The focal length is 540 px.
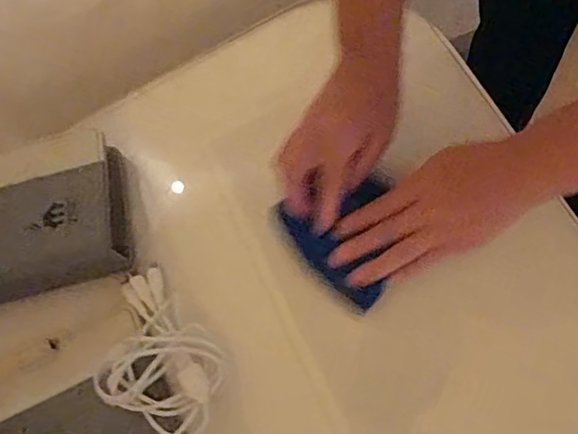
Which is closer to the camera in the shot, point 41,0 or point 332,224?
point 332,224

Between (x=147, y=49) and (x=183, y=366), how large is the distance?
368 mm

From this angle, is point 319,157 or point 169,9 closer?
point 319,157

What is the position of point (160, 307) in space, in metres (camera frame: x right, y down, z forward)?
(-0.091, 0.068, 0.434)

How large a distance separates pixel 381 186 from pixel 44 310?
27.3cm

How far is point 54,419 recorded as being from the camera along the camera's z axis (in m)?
0.417

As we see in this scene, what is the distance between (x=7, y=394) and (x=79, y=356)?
0.051 metres

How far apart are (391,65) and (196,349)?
0.254 metres

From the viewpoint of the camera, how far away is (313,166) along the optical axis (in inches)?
16.06

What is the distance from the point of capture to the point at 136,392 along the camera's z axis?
399 millimetres

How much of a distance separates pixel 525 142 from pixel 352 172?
129mm

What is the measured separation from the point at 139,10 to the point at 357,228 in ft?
1.247

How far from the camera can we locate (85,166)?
0.461m

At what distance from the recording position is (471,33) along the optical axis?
0.580m

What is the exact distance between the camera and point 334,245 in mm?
419

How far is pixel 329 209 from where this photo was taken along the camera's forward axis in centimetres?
41.6

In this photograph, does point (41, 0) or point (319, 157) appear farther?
point (41, 0)

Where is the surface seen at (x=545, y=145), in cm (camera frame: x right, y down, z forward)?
(17.5, -4.9, 33.8)

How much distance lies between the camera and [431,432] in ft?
1.647

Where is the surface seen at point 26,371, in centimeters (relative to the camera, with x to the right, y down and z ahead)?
(-18.3, 11.1, 43.4)

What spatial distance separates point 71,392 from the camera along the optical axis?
42.6 centimetres
